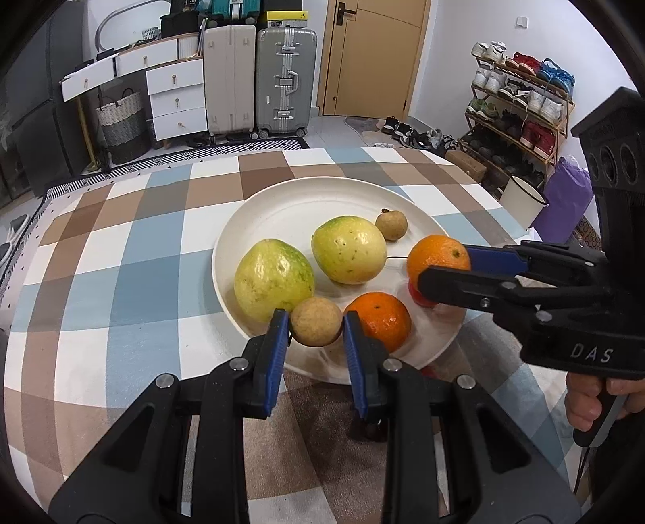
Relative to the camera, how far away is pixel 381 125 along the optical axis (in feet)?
6.960

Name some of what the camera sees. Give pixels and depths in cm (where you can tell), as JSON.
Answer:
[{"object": "small tan longan", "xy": [317, 327], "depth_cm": 11.6}, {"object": "white plate", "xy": [282, 202], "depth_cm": 24.8}, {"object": "red fruit", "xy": [421, 298]}, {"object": "orange", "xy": [381, 321], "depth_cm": 14.8}, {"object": "shoe rack", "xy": [520, 105]}]

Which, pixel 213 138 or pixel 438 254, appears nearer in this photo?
pixel 438 254

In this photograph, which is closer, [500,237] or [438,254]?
[438,254]

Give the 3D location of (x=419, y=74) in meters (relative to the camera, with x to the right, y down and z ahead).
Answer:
(1.116, -1.903, 1.965)

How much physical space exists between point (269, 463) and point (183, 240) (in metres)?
0.215

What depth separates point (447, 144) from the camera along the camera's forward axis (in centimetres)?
164.0

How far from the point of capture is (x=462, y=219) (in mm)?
302

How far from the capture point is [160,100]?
1147 millimetres

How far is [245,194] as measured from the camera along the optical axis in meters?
0.287

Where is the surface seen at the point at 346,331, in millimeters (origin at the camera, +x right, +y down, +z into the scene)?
(15, 37, 112)

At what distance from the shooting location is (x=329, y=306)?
123mm

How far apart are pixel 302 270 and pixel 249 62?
159.3 centimetres

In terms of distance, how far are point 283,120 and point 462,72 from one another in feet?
5.583

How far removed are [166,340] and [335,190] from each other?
0.747 ft

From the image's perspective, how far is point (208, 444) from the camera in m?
0.043

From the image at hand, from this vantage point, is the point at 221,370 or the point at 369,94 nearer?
the point at 221,370

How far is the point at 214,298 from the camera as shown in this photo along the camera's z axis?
0.630 feet
